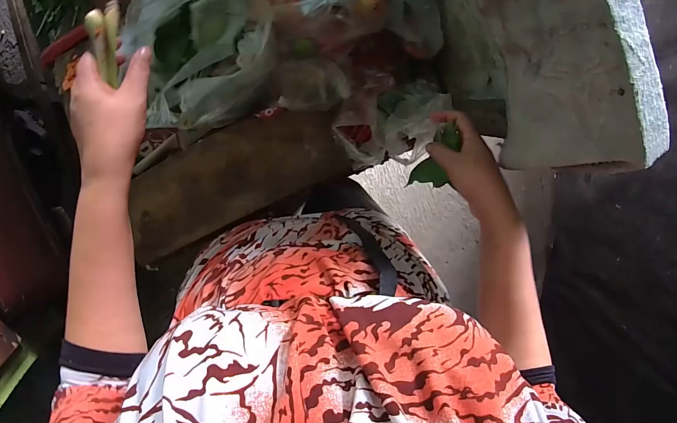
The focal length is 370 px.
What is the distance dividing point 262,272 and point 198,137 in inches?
14.25

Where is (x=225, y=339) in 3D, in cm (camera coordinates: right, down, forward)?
(-6.5, 7.4, 19.7)

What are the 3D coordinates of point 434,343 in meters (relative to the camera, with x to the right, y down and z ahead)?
(0.061, 0.079, 0.209)

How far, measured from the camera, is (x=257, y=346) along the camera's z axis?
200mm

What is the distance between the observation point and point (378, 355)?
0.676ft

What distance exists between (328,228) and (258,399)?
249 millimetres

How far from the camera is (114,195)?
26.9cm

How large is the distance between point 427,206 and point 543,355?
110.4 centimetres

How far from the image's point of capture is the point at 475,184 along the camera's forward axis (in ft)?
1.337

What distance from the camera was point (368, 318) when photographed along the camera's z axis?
22.7 centimetres

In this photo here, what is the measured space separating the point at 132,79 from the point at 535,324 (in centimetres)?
49.0

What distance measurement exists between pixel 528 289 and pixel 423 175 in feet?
0.642

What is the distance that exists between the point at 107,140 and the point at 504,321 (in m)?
0.432

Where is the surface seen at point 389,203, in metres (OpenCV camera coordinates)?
(0.200, -0.031, 1.418)

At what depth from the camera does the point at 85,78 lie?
25.4 cm

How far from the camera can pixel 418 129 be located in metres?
0.498

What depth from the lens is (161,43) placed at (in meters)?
0.494

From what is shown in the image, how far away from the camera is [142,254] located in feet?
1.942
